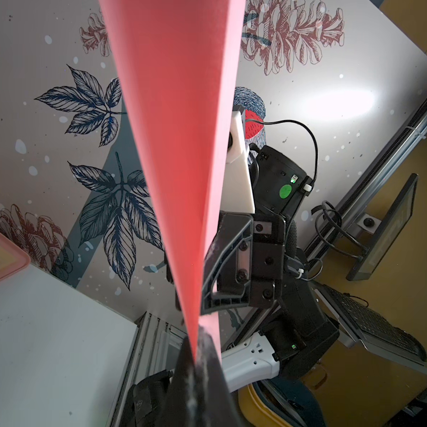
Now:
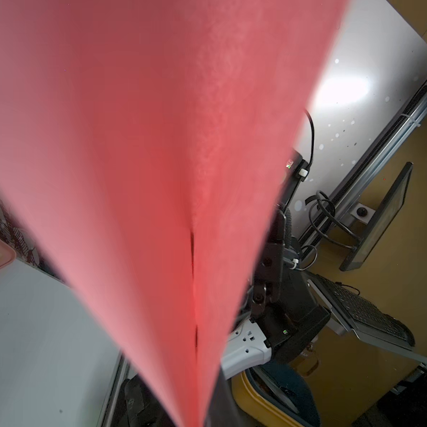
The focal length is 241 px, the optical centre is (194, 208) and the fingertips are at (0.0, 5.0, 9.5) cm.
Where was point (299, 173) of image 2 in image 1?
[304, 188]
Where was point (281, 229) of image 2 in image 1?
[284, 234]
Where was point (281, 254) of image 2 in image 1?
[284, 256]
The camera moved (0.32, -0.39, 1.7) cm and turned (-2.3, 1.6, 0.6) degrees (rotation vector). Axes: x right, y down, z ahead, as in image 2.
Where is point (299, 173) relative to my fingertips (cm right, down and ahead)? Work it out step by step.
In image 1: (304, 188)
Lens distortion: small
Corrected for the turn = (304, 188) rotated by (2.3, -1.6, -0.6) degrees = (296, 177)
Parallax in y = 177 − 173 = 4 px, too small to triangulate
Estimated depth ≈ 23.8 cm
Right of the camera ≈ 10.3 cm
Down from the camera ≈ -3.1 cm
Offset = (right, down, depth) − fingertips = (10.3, -3.1, 23.8) − (0.0, 5.0, 9.5) = (10.3, -8.1, 14.3) cm
Between the fingers? no
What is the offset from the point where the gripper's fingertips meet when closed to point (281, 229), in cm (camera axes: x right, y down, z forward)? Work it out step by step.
In image 1: (284, 234)
Lens distortion: small
Corrected for the turn = (284, 234) rotated by (2.3, -1.6, -0.6) degrees = (276, 223)
Parallax in y = 223 − 229 = -6 px, too small to triangulate
Estimated depth ≈ 17.0 cm
Right of the camera = (x − centre x) × depth / focal length = (281 − 194) × 17.0 / 241 = 6.1 cm
Down from the camera = (y − centre y) × depth / focal length = (229 − 208) × 17.0 / 241 = 1.5 cm
Offset = (right, down, depth) − fingertips = (6.1, 1.5, 17.0) − (0.0, 5.0, 9.5) = (6.1, -3.5, 7.5) cm
Between the fingers? no
